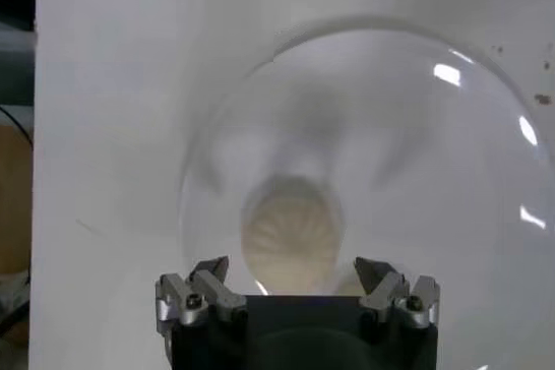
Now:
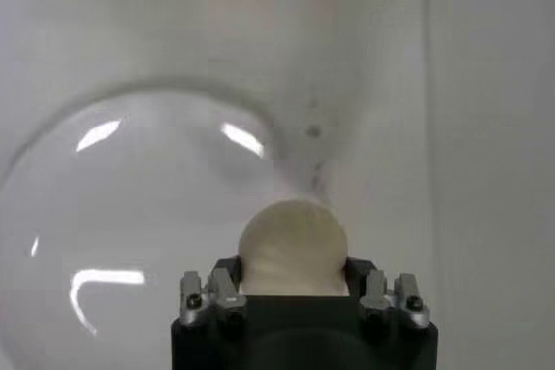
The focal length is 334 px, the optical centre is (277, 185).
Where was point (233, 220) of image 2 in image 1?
[436, 196]
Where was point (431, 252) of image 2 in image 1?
out of view
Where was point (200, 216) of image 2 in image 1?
[399, 186]
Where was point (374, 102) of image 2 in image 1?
out of view
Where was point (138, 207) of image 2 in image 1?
[332, 168]
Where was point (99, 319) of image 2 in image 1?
[275, 285]
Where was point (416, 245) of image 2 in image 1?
out of view
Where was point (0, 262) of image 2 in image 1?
[191, 209]
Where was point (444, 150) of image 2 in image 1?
out of view
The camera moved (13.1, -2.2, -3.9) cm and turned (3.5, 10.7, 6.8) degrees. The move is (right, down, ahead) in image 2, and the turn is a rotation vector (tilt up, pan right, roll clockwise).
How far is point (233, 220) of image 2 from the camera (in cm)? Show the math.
Same point in image 1: (436, 196)
Lens distortion: small
Without the rotation = (436, 196) rotated by (-3.5, -10.7, -6.8) degrees = (367, 201)
Shift in x = 367 - 233 = 134 px
Pixels from centre = 367 - 277 = 90 px
Depth = (focal length * move right - pixels from centre * move ahead) / shift = (334 * 13.1 - 90 * (-3.9)) / 134 = (4375.4 - (-351)) / 134 = 4726.4 / 134 = 35.3 cm
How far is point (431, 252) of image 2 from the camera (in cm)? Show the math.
Same point in image 1: out of view, so can't triangulate
Estimated depth: about 40.1 cm
